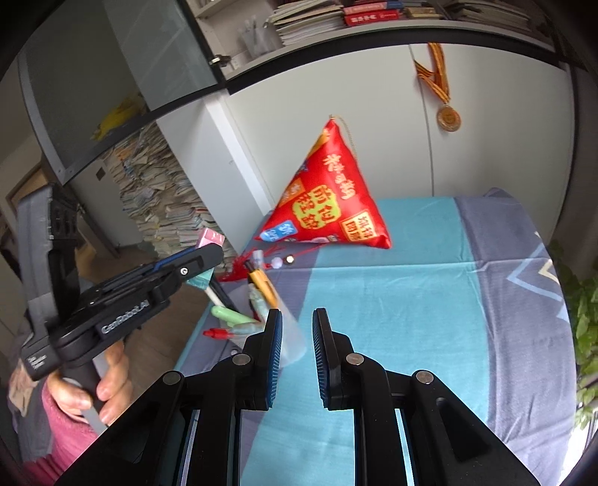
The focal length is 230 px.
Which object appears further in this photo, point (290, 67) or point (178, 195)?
point (178, 195)

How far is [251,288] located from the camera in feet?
0.818

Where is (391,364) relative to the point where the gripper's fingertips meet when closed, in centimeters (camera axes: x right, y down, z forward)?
(10.5, 8.6, 9.3)

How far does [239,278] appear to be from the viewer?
1.351 feet

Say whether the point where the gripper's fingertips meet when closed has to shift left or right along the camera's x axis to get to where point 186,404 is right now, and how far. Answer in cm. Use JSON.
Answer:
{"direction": "left", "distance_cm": 4.0}

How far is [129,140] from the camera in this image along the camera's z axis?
91.9 cm

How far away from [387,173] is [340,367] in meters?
0.625

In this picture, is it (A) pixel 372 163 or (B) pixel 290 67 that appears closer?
(B) pixel 290 67

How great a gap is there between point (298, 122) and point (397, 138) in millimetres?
266

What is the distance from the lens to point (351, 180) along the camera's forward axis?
310mm

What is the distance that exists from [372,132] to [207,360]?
2.024ft

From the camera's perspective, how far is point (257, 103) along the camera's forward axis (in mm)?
536

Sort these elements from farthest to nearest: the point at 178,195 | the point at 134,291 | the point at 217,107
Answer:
the point at 178,195
the point at 217,107
the point at 134,291

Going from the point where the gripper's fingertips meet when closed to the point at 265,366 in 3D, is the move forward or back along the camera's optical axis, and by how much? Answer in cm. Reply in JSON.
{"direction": "back", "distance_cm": 5.3}

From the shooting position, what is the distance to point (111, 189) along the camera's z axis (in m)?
1.650

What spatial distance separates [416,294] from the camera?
0.271 meters

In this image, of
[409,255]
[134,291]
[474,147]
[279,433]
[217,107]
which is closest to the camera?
[134,291]

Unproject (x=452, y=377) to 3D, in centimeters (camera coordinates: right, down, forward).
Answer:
(16.7, 13.1, 18.0)

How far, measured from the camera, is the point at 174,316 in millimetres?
1207

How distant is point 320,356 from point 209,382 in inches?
1.66

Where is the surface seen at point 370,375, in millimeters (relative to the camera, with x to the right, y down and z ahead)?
(25, 40, 66)

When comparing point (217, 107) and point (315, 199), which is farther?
point (217, 107)

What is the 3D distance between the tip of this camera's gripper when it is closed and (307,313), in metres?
0.191

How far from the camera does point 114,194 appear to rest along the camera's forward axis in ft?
5.572

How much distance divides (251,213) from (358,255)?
0.514 metres

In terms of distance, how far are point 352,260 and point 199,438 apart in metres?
0.334

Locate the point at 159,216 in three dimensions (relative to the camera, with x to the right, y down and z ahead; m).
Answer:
(-0.830, -0.236, 1.197)
